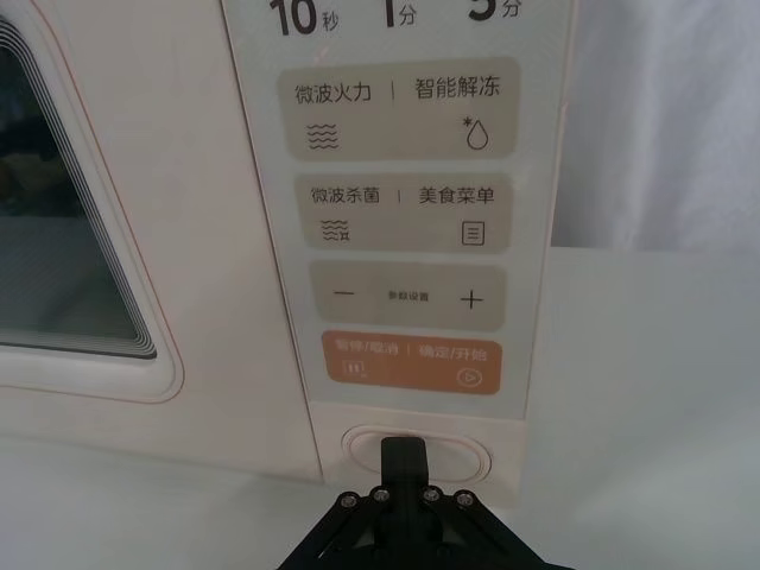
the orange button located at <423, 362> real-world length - 5.8cm
